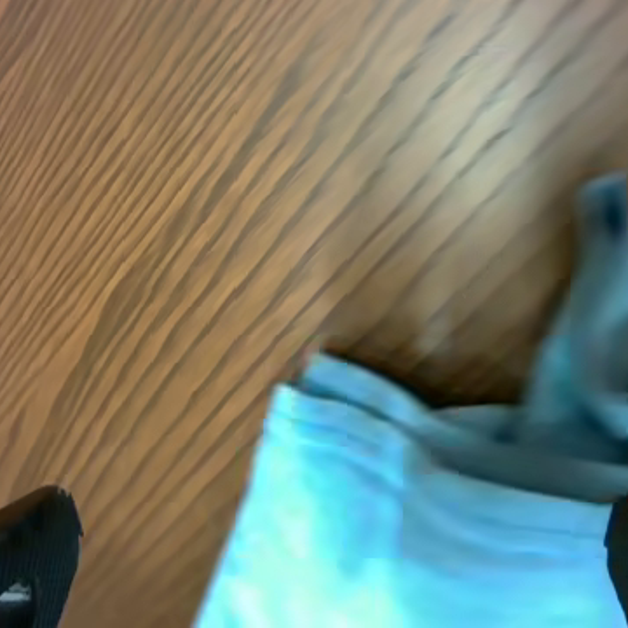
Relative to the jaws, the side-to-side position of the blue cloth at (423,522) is 2.4 cm right.
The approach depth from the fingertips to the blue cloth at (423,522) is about 5.8 cm.
